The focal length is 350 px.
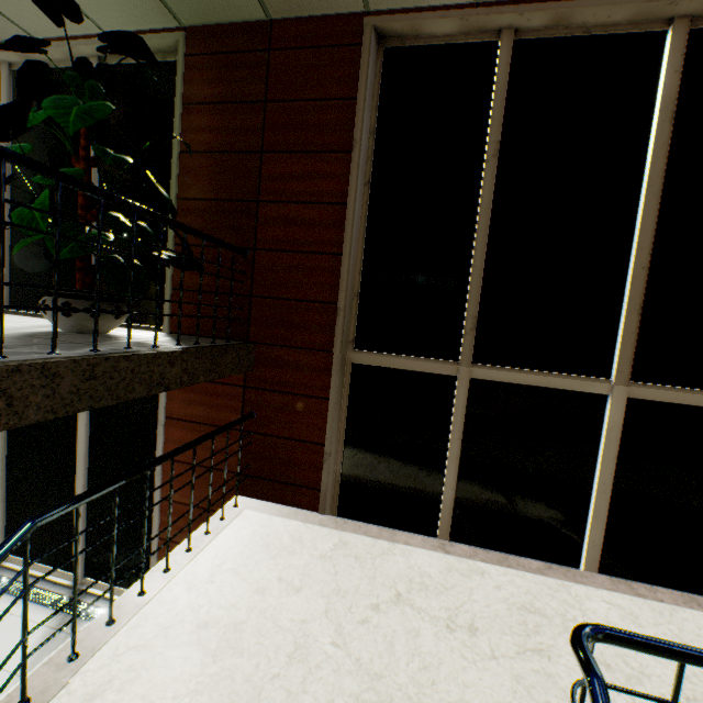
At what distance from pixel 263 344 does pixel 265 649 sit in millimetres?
2568

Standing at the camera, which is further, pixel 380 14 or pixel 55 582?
pixel 55 582

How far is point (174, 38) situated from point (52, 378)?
407 centimetres

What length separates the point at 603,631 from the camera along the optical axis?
139 centimetres

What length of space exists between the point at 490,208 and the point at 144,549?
404 cm

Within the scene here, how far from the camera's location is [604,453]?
3293 mm

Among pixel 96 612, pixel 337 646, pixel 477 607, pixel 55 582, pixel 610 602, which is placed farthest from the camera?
pixel 55 582

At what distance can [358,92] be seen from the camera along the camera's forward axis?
11.2 ft

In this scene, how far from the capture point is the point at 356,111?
3436 mm

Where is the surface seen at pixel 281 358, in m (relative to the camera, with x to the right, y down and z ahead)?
(-0.75, 0.08, 3.79)

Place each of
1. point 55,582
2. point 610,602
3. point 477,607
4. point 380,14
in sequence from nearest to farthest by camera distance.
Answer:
1. point 477,607
2. point 610,602
3. point 380,14
4. point 55,582

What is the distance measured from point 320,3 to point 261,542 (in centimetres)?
507

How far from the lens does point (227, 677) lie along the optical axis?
2.02 meters

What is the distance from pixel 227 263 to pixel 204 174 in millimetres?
1001

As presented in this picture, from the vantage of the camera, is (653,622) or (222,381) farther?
(222,381)

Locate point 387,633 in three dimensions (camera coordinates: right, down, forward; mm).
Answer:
(245, 1930, 2408)

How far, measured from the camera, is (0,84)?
15.0ft

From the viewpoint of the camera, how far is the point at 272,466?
12.8 feet

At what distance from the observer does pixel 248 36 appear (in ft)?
11.9

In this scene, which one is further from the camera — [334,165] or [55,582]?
[55,582]

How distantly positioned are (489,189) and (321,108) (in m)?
1.86

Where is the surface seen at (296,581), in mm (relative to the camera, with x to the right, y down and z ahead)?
(-441, 1829, 2793)

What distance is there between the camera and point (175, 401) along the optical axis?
13.5 ft
